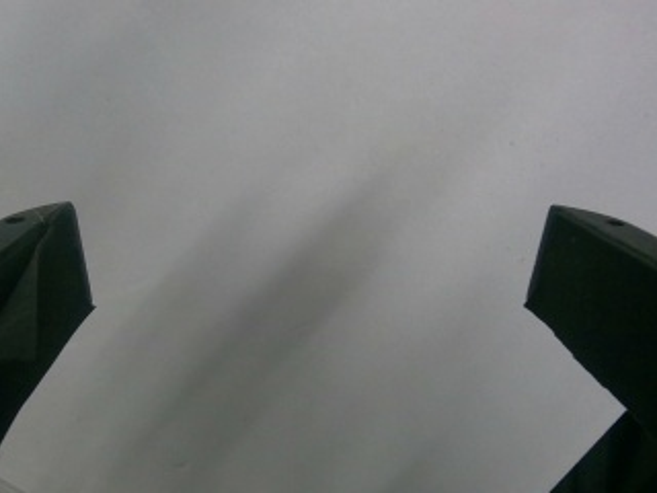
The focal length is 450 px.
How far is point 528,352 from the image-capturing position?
16.1 cm

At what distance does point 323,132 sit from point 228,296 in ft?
0.20

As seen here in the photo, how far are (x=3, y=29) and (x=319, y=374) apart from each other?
0.461 ft

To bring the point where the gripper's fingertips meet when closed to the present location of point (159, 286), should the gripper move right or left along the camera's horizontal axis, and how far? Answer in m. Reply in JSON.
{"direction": "left", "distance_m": 0.053}

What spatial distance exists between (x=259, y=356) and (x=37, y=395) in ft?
0.23

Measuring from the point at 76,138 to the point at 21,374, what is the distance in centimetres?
8.3

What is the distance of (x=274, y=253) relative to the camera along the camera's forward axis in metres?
0.14

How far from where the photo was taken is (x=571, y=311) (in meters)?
0.09

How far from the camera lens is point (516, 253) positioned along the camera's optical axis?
0.15m

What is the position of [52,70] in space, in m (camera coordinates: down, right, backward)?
(-0.051, -0.079, -0.120)

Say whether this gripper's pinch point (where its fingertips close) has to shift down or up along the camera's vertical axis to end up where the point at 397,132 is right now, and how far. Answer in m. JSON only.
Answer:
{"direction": "up", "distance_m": 0.042}

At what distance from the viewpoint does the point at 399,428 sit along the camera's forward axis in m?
0.16

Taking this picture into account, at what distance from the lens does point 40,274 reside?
6.8 cm

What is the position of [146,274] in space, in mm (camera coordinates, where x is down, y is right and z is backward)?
(9, -57, -134)

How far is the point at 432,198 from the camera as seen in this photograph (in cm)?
14.7

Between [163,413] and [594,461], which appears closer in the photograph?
[163,413]

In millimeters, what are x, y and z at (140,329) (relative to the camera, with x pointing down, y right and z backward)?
(26, -60, -136)

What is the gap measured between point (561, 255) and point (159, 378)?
0.12 m

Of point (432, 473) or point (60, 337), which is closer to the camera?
point (60, 337)

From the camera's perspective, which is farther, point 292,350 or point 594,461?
point 594,461

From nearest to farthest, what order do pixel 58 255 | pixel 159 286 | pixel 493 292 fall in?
pixel 58 255
pixel 159 286
pixel 493 292

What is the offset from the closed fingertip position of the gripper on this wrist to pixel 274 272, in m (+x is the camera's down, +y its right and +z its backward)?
(0.002, -0.017, -0.028)

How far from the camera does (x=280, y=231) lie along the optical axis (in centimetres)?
13.9

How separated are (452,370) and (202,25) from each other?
13.7cm

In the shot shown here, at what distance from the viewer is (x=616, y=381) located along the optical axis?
7.7cm

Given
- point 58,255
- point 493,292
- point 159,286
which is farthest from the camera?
point 493,292

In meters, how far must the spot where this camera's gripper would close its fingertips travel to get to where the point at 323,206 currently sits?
0.03
